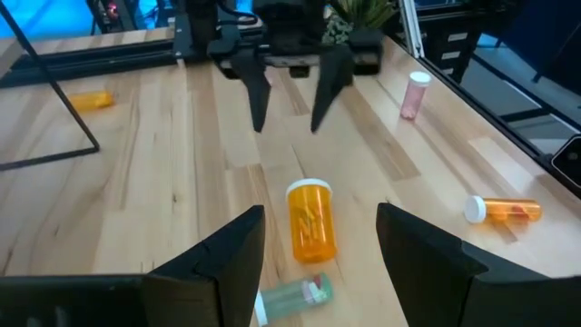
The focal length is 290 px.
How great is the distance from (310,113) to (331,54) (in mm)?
158

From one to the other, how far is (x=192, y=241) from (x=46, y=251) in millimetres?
141

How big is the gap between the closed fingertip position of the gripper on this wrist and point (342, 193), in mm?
221

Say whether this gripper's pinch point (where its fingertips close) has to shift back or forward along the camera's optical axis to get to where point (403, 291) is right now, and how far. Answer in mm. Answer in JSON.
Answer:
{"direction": "back", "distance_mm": 24}

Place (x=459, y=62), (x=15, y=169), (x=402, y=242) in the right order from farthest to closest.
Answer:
(x=459, y=62)
(x=15, y=169)
(x=402, y=242)

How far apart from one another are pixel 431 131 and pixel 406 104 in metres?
0.050

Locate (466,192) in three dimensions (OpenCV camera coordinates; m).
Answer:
(0.191, 0.028, 0.324)

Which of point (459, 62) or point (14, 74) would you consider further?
point (459, 62)

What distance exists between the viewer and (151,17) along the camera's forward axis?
234.0 cm

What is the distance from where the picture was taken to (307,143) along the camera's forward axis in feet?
1.260

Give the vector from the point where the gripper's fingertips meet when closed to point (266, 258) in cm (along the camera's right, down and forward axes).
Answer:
(-3.5, 6.7, 16.5)

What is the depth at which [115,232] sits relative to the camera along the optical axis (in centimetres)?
29.7

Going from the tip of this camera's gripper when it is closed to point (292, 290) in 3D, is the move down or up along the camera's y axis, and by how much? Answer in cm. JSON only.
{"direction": "down", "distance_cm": 8.4}

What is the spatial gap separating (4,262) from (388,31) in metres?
0.680

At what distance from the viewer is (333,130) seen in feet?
1.320

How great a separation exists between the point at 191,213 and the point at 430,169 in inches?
10.95

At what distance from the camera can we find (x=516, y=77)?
2.083 metres

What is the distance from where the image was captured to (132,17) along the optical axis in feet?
5.318

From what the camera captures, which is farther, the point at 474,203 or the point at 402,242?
the point at 474,203

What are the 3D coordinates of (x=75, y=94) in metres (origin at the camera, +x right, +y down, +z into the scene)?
(-0.358, -0.119, 0.478)

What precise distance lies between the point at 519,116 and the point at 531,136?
0.187 m

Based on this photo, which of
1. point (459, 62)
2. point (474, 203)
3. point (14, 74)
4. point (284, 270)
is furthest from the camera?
point (459, 62)

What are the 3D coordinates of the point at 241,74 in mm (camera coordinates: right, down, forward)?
(-53, -94, 300)

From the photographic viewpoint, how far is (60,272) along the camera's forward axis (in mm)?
268

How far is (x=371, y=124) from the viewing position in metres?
0.408

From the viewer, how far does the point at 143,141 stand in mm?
392

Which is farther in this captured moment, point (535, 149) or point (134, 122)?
point (134, 122)
